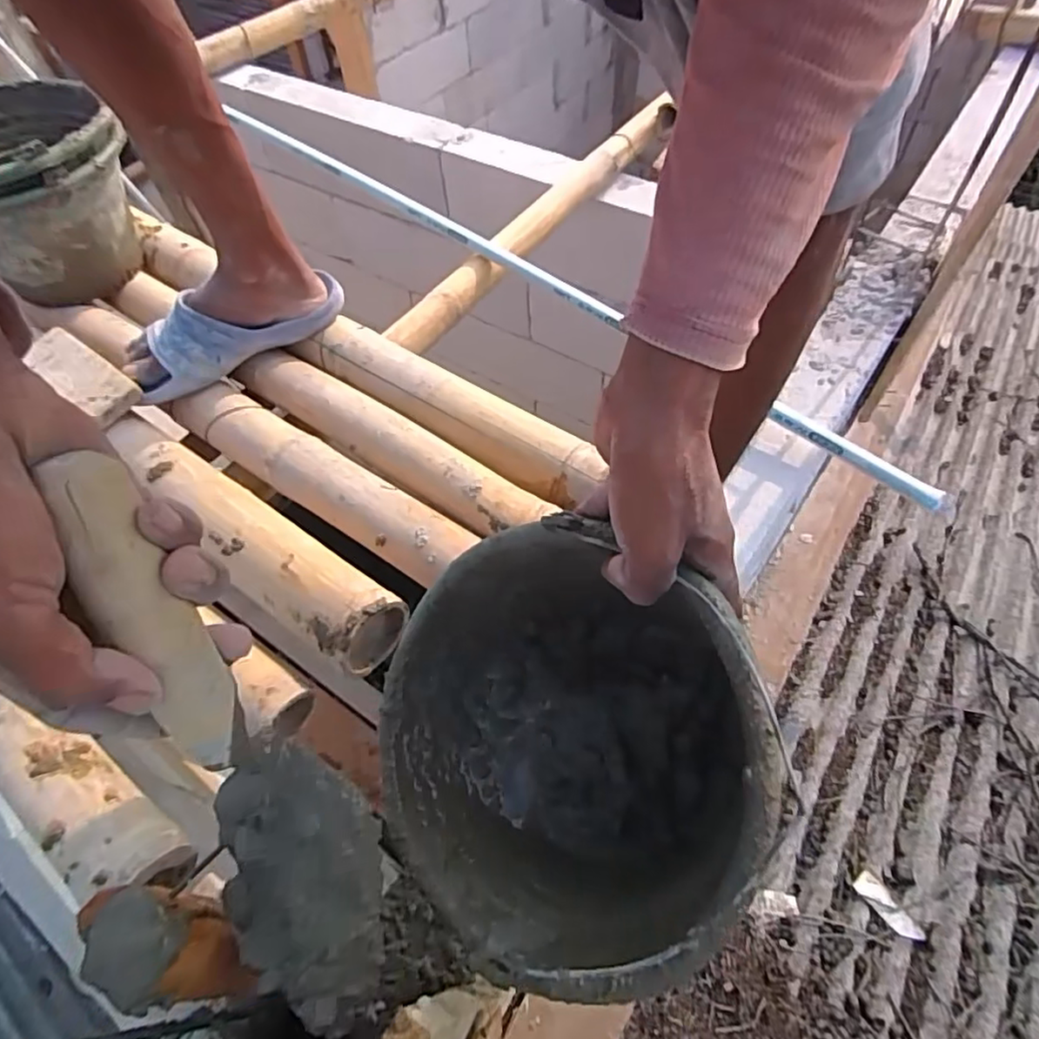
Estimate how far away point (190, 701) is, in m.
0.247
